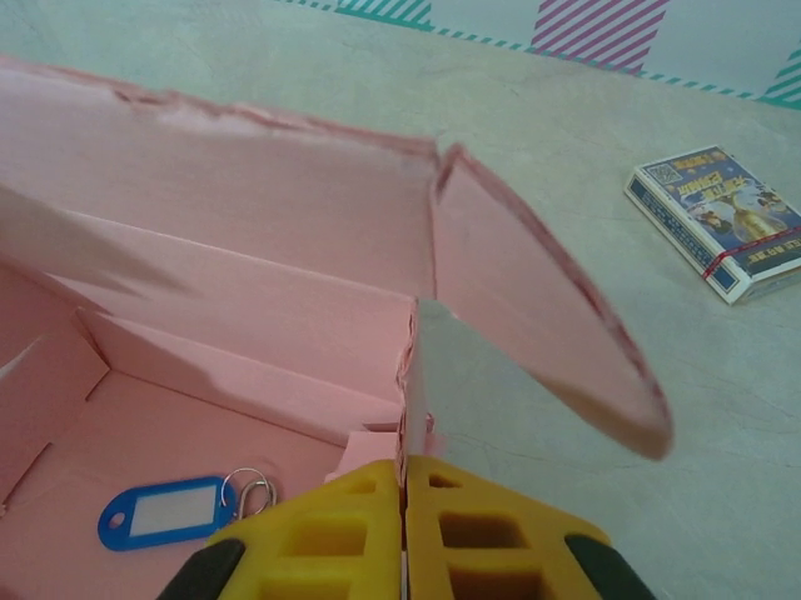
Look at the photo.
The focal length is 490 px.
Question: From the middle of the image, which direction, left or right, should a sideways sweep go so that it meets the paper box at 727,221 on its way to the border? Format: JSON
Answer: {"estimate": "right"}

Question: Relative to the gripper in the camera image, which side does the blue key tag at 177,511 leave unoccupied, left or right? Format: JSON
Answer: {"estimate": "right"}

